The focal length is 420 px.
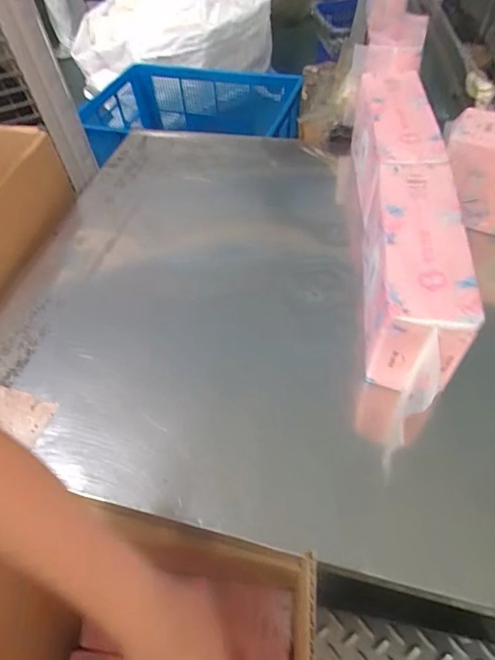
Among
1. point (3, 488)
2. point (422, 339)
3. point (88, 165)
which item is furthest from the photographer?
point (88, 165)

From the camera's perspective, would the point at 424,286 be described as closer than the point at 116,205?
Yes

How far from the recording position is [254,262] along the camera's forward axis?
0.69 metres

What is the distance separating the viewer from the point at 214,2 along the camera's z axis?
1986mm

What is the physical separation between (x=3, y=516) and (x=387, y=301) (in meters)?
0.36

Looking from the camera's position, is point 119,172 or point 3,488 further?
point 119,172

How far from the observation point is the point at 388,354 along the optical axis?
0.44 m

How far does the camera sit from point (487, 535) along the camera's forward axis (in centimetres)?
67.3

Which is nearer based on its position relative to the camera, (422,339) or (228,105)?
(422,339)

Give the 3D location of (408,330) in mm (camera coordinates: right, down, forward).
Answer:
(151, 0, 398)

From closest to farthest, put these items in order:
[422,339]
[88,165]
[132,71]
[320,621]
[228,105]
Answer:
[422,339] < [320,621] < [88,165] < [132,71] < [228,105]

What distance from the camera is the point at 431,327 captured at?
0.39 metres

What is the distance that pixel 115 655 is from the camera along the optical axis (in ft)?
1.60

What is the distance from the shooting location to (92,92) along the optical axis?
2166 millimetres

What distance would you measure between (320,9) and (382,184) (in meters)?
2.17

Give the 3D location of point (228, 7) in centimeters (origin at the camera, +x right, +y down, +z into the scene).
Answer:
(-8.8, -153.7, 201.5)

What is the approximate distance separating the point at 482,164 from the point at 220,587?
0.62m

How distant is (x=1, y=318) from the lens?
0.60 m

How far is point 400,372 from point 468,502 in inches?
15.44

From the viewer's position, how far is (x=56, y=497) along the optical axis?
0.32 metres

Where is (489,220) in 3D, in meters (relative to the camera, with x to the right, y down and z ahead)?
(0.341, -0.154, 0.595)

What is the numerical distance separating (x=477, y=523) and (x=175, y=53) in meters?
2.20

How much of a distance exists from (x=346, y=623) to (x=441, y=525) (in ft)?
0.73
